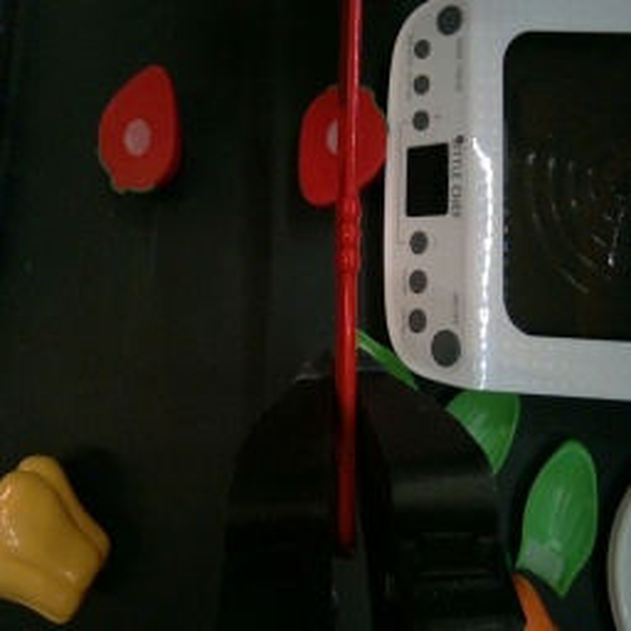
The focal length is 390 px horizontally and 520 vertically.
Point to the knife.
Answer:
(353, 223)

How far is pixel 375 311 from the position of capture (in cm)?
21.9

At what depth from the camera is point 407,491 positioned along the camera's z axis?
72mm

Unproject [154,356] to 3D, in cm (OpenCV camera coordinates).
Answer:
(-9.6, 1.9, 22.7)

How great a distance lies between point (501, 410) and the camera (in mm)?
205

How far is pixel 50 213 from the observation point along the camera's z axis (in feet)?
0.783

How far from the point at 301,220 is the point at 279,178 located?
0.024m

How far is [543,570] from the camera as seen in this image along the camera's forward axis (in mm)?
198

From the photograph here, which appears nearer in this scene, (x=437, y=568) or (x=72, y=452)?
(x=437, y=568)

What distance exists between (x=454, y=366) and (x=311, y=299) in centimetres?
8.2

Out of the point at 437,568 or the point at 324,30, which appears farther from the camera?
the point at 324,30

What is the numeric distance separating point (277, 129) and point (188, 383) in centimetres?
12.6

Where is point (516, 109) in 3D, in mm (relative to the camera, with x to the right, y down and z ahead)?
(108, -83, 209)

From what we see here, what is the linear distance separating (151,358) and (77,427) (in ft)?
0.172

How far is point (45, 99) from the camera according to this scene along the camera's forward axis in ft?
0.811

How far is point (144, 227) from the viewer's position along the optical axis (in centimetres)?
23.8

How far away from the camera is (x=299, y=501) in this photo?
0.071m
